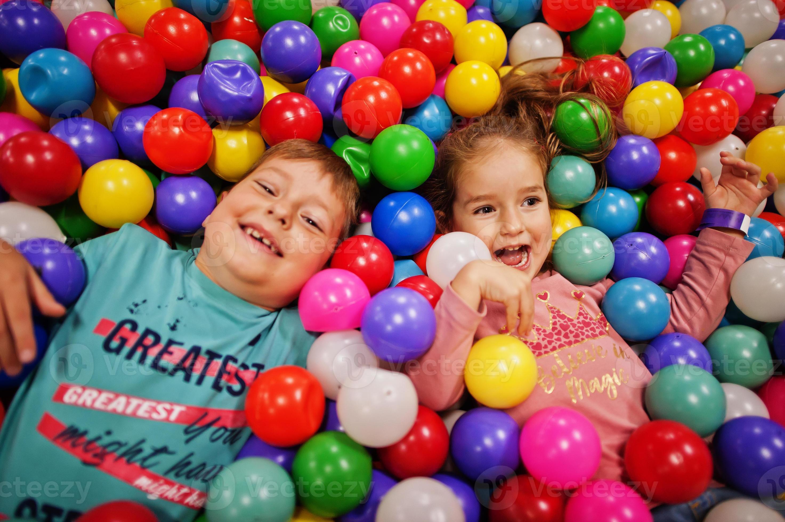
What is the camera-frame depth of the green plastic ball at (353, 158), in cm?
65.6
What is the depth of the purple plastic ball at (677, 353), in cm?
57.4
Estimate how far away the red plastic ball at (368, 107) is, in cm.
62.8
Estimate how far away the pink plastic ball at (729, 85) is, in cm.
73.9
